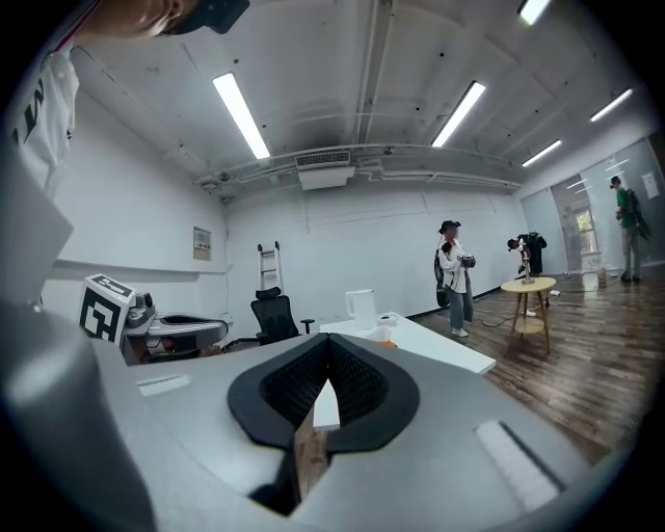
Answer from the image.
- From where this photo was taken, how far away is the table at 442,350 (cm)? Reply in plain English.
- Looks like 50 cm.
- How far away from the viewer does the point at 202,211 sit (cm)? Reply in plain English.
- Depth: 214 cm.
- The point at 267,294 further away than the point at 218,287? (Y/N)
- N
